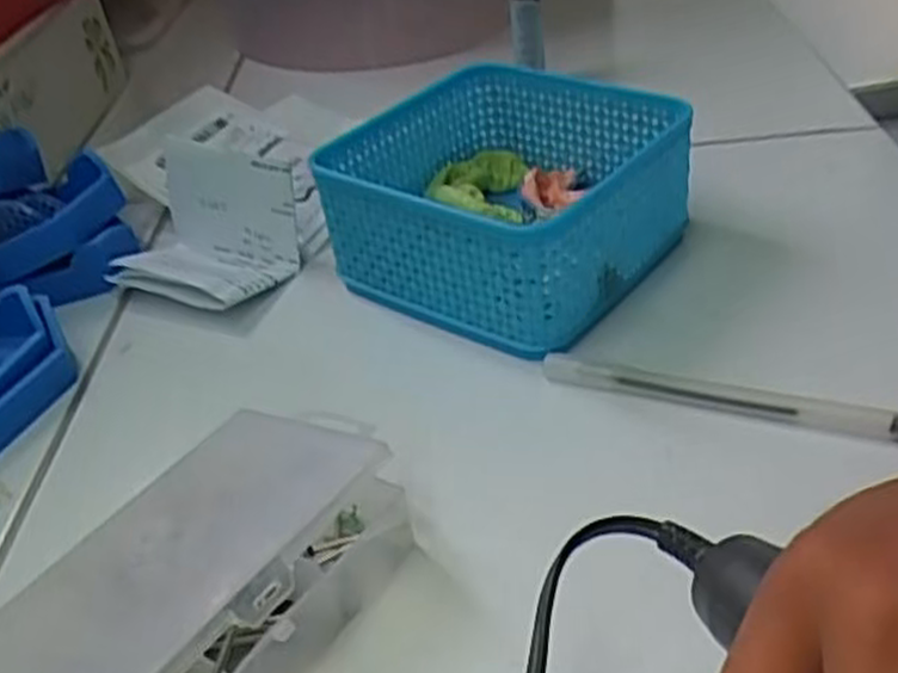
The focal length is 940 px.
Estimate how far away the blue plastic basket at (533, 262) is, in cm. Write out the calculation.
Opposite edges: (312, 176), (690, 176)
True span ≈ 17.3 cm
Span in pixels = 690 - 312 = 378 px
Depth = focal length * true span / span in pixels = 940 * 17.3 / 378 = 43.0 cm
